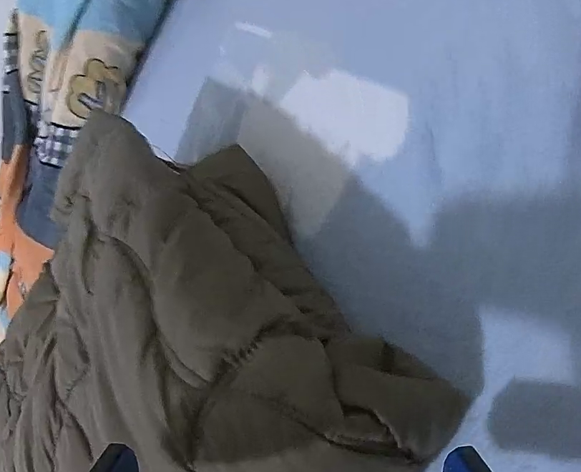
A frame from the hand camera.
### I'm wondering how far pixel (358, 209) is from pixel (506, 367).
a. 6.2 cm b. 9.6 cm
b. 9.6 cm

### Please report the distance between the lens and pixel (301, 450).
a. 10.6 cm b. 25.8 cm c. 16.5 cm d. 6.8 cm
a. 10.6 cm

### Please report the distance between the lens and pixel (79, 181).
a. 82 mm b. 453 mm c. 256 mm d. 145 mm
c. 256 mm

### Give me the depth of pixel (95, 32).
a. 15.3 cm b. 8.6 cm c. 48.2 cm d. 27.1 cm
c. 48.2 cm

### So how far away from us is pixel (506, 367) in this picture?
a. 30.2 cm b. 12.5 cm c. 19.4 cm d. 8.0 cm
b. 12.5 cm

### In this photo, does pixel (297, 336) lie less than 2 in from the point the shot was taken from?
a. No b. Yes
a. No

